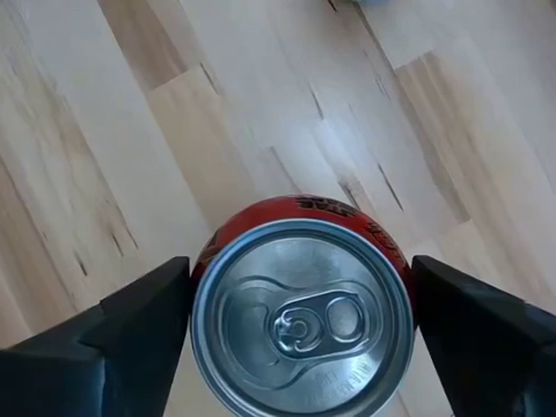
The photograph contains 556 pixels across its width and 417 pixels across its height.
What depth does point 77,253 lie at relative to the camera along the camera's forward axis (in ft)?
0.720

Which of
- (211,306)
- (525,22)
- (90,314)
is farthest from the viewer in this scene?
(525,22)

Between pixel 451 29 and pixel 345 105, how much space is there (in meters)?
0.068

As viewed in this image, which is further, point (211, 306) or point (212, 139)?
point (212, 139)

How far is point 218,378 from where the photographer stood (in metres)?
0.093

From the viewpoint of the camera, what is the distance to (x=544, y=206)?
0.665 feet

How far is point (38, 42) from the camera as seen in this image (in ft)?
0.712

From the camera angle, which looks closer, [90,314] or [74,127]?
[90,314]

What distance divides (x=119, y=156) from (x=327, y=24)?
13.9 centimetres

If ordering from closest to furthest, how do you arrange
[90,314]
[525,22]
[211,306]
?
[90,314], [211,306], [525,22]

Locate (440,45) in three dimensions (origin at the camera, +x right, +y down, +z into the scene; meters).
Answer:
(0.086, -0.087, 0.204)

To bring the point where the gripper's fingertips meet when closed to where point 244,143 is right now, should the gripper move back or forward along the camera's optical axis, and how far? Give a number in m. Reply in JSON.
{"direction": "forward", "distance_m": 0.102}

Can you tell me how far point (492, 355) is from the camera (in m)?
0.073

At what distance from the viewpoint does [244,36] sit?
0.210 meters

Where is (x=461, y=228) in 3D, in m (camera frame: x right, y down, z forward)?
(0.098, 0.011, 0.206)

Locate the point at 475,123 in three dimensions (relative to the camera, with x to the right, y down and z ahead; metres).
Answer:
(0.105, -0.045, 0.204)

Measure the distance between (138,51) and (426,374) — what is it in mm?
246

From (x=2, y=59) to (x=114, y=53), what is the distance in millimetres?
71

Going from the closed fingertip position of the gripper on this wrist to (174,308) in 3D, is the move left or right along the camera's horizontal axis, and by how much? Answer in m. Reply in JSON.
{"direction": "left", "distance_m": 0.031}

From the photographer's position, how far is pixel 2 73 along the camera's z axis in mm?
219

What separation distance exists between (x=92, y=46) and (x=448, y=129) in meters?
0.208

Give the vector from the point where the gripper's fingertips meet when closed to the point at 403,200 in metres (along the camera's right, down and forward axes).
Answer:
(0.062, -0.023, 0.098)

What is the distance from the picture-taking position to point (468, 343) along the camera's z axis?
0.261ft

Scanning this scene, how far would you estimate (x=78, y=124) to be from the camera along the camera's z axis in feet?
0.713

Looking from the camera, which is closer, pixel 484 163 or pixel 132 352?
pixel 132 352

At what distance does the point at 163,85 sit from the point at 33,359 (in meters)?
0.195

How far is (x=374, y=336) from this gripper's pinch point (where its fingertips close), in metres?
0.027
